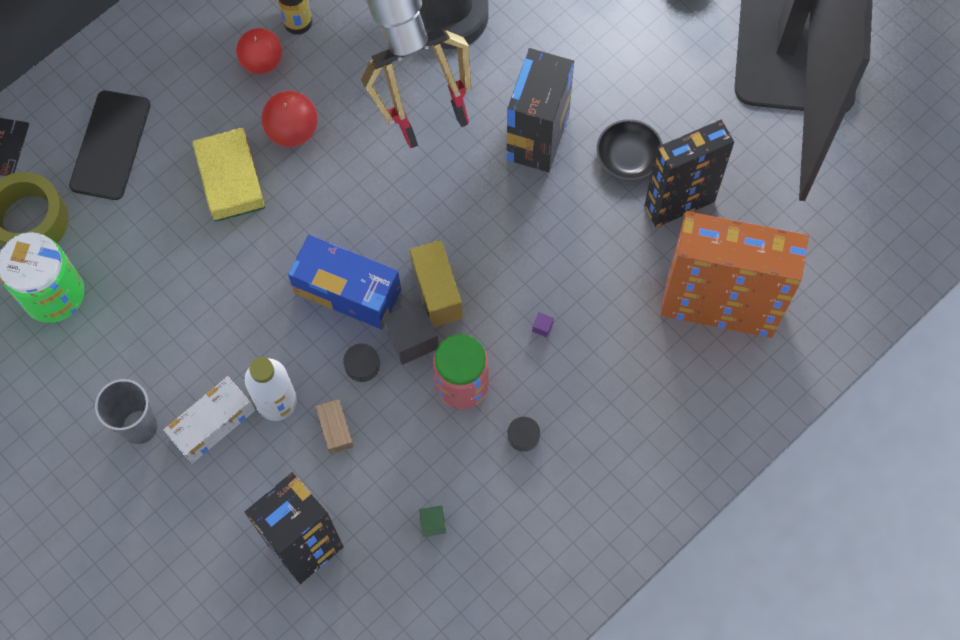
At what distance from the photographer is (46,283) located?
201.6 centimetres

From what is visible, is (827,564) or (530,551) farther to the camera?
(827,564)

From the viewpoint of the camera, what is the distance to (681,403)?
2081 millimetres

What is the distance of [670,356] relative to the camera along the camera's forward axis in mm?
2102

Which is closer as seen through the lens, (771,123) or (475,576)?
(475,576)

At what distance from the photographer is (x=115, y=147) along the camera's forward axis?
7.231 ft

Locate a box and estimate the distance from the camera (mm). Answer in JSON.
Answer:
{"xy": [345, 281], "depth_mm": 2064}

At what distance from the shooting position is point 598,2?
2283mm

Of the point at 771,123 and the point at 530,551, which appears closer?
the point at 530,551

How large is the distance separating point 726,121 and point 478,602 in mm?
761

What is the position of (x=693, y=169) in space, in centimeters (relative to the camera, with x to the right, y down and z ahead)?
(27.5, -19.4, 202.1)

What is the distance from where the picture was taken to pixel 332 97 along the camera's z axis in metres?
2.24

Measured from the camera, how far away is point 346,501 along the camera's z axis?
2.04 m

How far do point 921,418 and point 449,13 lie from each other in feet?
3.90

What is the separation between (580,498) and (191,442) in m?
0.51

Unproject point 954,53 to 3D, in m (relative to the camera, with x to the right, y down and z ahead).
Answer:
(0.679, -0.382, 2.249)

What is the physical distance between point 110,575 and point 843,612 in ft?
4.27

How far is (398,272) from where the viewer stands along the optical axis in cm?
207.4

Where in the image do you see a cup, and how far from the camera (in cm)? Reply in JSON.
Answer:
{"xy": [126, 411], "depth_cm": 206.6}
